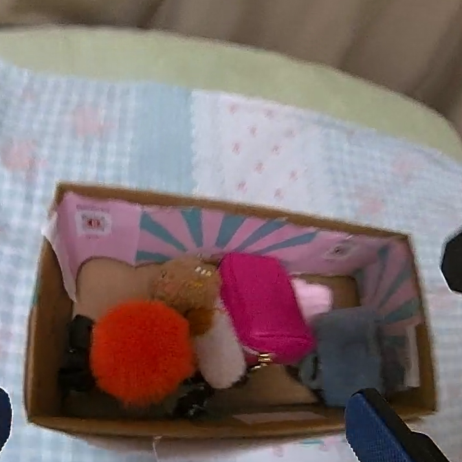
### Sorting the image centre and the fluffy orange pompom by x descending, which comes first, the object or the centre?
the centre

### With the camera held level facing north, which way from centre lies the fluffy orange pompom, east or west?
west

